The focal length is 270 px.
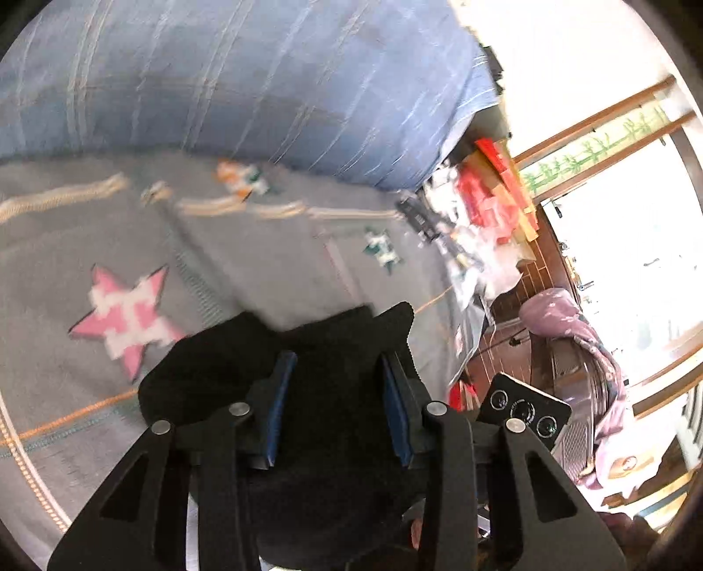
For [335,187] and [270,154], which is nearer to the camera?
[270,154]

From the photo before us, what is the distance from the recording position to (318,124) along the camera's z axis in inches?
12.60

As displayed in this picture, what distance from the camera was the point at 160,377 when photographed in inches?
6.64

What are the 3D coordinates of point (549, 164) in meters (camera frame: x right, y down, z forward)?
(1.281, -0.755, 1.155)

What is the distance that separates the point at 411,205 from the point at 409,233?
92 millimetres

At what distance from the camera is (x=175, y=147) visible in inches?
9.27

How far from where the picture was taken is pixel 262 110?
253 mm

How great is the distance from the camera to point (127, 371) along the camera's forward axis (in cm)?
15.3

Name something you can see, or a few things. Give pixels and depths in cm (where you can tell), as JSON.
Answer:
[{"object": "grey blanket", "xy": [246, 272], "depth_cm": 29.0}, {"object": "pink-and-white star", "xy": [127, 316], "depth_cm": 17.2}, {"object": "pants", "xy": [334, 347]}, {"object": "blue checked cover", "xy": [246, 88], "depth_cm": 21.5}]

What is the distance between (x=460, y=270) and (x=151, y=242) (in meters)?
0.670

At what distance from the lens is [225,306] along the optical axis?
25.7 cm

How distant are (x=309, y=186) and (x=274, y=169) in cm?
7.6

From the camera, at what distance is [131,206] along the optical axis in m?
0.207

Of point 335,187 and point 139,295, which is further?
point 335,187

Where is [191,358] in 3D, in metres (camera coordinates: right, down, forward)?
(-0.127, 0.060, 0.199)

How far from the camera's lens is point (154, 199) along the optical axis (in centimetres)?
23.0

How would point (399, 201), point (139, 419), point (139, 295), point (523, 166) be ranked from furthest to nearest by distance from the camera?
1. point (523, 166)
2. point (399, 201)
3. point (139, 295)
4. point (139, 419)

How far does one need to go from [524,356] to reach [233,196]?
1.536 m
